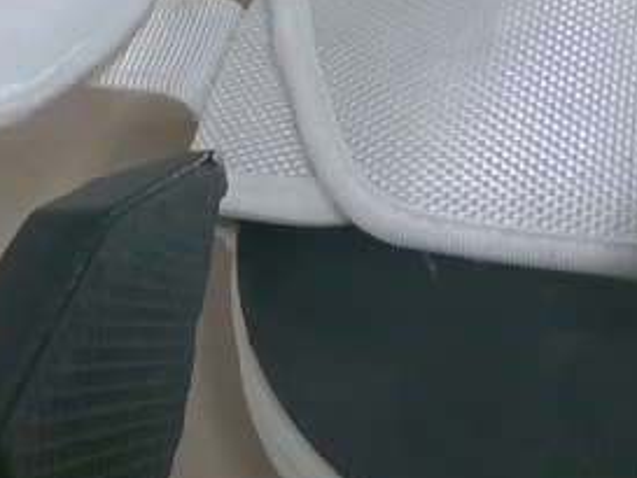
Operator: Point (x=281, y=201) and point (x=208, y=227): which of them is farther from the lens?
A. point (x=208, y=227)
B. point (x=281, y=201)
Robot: B
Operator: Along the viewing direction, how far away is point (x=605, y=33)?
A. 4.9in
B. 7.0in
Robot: A
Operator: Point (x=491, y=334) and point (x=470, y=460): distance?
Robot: 0.7in
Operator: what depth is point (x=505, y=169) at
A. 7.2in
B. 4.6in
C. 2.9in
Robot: B
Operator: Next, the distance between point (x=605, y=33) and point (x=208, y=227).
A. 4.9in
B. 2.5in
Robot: B
